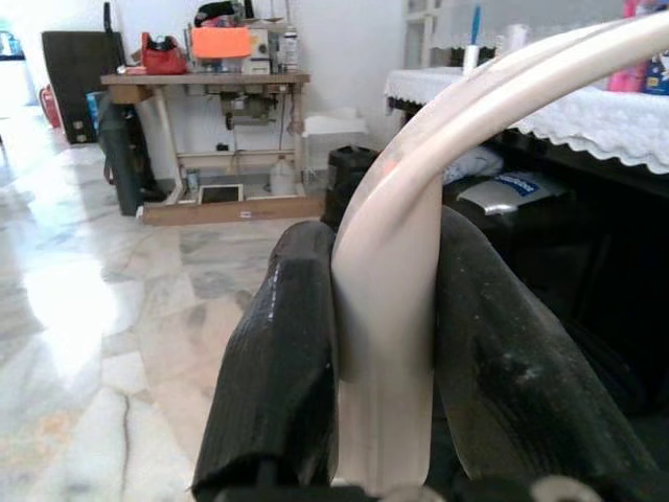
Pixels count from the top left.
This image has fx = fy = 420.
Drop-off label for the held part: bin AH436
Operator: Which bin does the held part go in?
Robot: Bin AH436
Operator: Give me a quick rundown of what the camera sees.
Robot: Two black gripper fingers hold a curved cream-coloured plastic piece up close. Behind it is a bright room with a sewing-machine-style work table against a white wall. On the right, a table with a white lacy cloth has bottles on it and dark items underneath.
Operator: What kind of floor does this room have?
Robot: It's a shiny, light-coloured marble-look floor with irregular patches.
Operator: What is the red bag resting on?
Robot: The wooden-topped work table at the back
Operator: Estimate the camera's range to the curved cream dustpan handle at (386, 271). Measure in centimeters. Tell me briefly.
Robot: The distance between the lens and the curved cream dustpan handle at (386, 271) is 6.9 centimetres.
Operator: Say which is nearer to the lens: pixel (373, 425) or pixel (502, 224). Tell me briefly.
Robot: Weighing pixel (373, 425) against pixel (502, 224) for camera distance, the nearer is pixel (373, 425).
